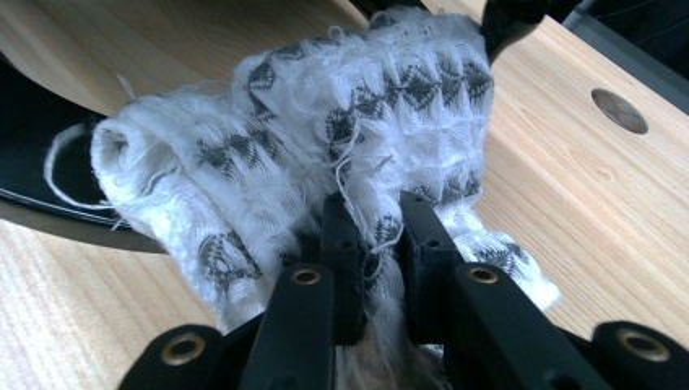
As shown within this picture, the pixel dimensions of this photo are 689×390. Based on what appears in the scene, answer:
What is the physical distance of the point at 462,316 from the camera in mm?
65

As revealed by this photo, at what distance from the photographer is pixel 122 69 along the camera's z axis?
145mm

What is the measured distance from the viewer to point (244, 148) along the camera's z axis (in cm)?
9.5

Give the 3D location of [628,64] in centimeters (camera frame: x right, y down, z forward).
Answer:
(103.2, -47.4, 127.3)

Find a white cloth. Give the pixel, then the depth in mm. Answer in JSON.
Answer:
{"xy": [325, 138], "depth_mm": 95}

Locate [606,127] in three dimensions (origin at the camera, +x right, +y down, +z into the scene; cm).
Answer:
(18.6, -4.8, 24.8)

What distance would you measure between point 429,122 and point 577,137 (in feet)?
0.58

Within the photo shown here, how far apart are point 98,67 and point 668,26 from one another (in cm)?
178.2

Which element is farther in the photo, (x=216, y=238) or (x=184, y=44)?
(x=184, y=44)

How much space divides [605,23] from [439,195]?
1.62 meters

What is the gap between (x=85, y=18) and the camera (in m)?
0.15

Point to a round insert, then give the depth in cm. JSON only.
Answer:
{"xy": [618, 111], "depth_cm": 27.0}

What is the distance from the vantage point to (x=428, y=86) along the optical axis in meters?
0.10

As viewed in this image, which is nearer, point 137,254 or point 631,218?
point 137,254

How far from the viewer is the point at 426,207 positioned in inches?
3.60

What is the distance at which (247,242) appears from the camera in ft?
0.28

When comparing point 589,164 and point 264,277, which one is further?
point 589,164

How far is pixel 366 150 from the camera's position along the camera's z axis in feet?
0.31

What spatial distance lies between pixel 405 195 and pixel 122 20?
0.16m
